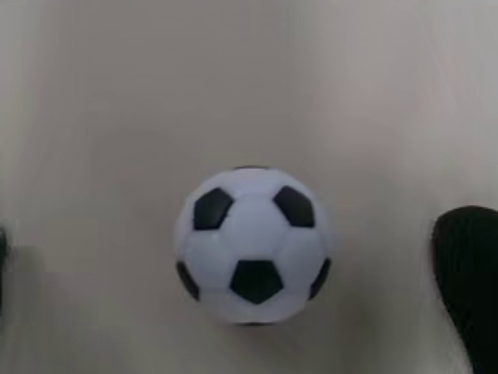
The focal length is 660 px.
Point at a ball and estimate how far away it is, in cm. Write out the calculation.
Position in the image: (251, 226)
Endpoints: (254, 167), (254, 323)
Size in the image = 323 - 167 = 156 px
True size ≈ 2.0 cm
Distance = focal length · true size / size in the image = 660 · 2.0 / 156 = 8.5 cm
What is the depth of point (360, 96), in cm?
11.3
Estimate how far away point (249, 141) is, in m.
0.110
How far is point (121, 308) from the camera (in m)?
0.100
